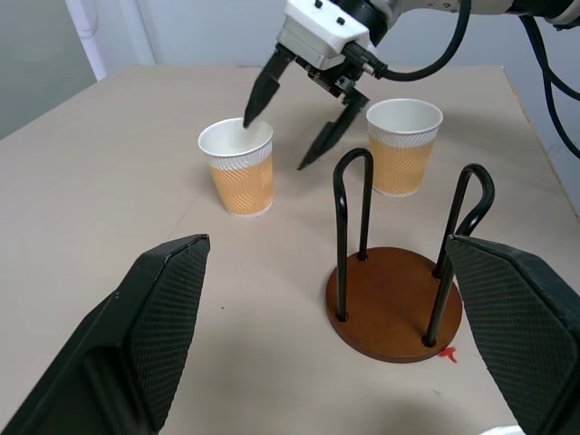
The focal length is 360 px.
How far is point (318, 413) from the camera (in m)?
0.235
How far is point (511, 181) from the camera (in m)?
0.386
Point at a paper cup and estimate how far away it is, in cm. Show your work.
Pixel: (246, 174)
Opposite edges: (235, 119), (235, 215)
Span in pixels = 215 - 119 = 96 px
Physical span ≈ 10.4 cm
Distance = focal length * physical span / span in pixels = 360 * 10.4 / 96 = 39.0 cm
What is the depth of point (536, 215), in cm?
34.6
